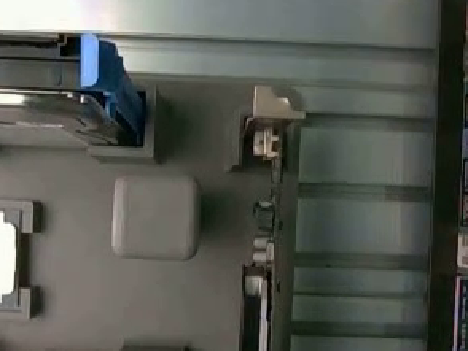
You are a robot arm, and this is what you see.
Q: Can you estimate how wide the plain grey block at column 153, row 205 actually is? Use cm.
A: 2.8
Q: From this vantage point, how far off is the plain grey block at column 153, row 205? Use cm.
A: 21.0
